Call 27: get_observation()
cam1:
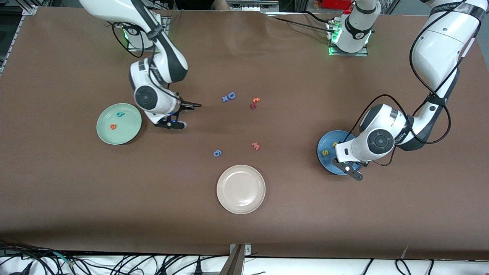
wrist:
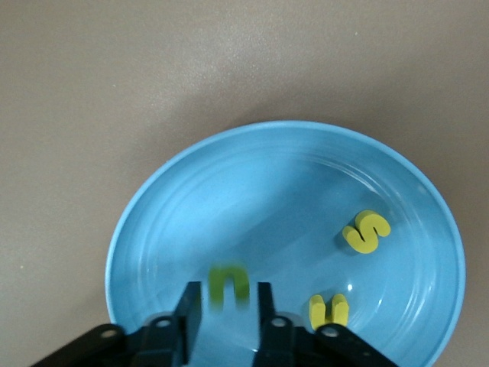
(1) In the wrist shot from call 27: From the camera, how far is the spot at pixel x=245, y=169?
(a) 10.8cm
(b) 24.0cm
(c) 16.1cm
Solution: (c) 16.1cm
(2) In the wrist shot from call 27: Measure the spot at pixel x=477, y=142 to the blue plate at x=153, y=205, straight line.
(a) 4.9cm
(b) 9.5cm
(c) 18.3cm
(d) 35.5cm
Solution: (c) 18.3cm
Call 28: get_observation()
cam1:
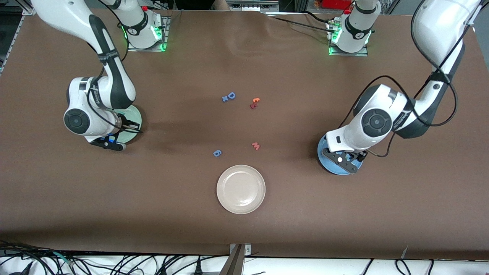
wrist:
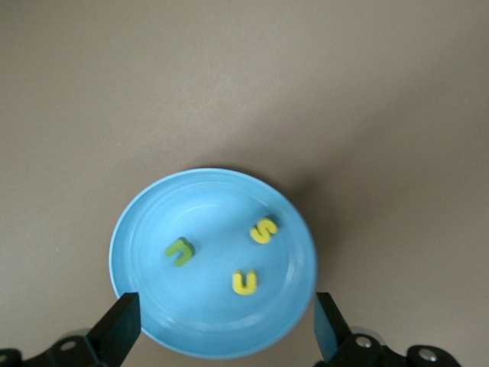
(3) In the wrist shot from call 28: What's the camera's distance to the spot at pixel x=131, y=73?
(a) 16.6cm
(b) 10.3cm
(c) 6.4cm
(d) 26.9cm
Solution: (d) 26.9cm
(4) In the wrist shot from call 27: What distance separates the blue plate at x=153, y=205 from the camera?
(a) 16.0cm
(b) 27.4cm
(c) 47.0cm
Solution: (a) 16.0cm
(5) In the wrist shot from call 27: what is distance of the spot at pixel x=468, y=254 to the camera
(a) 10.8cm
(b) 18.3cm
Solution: (b) 18.3cm
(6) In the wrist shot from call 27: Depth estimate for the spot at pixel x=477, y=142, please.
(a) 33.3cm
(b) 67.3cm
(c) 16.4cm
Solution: (c) 16.4cm
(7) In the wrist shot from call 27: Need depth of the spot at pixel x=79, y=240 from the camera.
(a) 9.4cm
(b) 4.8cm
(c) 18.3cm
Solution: (c) 18.3cm
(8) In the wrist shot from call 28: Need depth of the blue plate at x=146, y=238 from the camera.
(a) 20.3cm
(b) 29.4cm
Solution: (b) 29.4cm
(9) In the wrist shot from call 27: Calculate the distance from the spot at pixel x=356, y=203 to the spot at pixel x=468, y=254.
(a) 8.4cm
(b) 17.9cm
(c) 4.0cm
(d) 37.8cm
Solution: (a) 8.4cm
